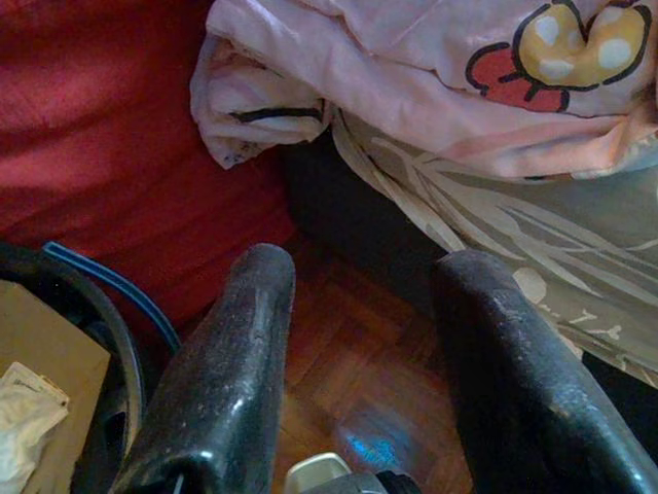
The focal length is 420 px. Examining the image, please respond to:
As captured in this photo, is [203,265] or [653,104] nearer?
[653,104]

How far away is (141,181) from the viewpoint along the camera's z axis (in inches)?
14.41

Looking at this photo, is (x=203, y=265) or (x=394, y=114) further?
(x=203, y=265)

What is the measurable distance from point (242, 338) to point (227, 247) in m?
0.46

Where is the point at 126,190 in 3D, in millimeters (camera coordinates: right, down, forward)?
(-177, -48, 360)

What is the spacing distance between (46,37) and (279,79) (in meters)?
0.15

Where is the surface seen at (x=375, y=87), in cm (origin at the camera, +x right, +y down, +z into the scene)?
(2.9, -10.1, 26.3)

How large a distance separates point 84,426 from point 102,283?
4.62 inches

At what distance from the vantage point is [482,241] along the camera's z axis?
0.34 metres

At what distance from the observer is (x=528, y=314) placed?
6.8cm

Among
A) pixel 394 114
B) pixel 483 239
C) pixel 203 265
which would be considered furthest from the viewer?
pixel 203 265

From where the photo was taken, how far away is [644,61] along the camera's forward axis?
0.19m

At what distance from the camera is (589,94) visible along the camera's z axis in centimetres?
20.5

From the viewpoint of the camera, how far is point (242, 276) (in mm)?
83

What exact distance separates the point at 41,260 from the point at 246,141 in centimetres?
20.8

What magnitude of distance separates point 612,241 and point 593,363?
15.4 centimetres

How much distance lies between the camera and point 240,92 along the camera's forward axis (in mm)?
337

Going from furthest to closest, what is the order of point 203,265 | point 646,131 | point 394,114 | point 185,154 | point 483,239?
1. point 203,265
2. point 185,154
3. point 483,239
4. point 394,114
5. point 646,131

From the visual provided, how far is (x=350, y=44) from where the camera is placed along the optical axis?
0.871ft

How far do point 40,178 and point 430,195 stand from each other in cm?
29.4

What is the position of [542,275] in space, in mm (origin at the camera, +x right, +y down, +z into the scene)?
(169, 23, 327)

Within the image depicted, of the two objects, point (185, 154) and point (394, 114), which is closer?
point (394, 114)

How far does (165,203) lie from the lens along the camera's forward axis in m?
0.40
